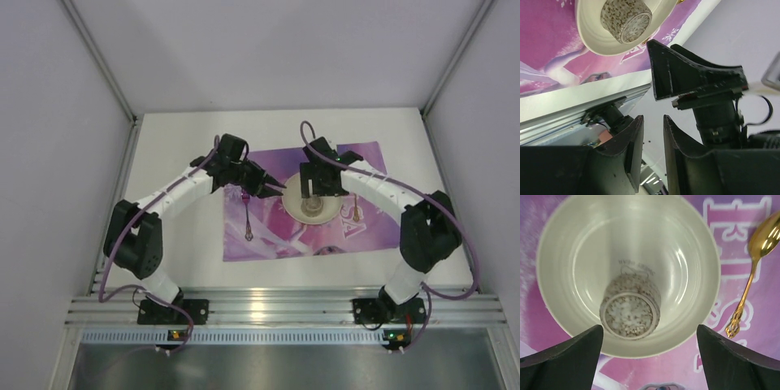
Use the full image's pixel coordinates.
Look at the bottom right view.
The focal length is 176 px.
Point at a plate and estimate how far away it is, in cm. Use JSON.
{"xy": [578, 249], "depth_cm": 19.4}
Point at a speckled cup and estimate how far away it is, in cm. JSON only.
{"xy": [629, 312], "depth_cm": 18.7}
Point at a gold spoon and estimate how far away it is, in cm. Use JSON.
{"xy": [754, 262], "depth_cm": 21.1}
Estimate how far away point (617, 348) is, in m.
0.228
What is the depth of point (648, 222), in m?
0.186
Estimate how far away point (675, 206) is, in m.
0.172
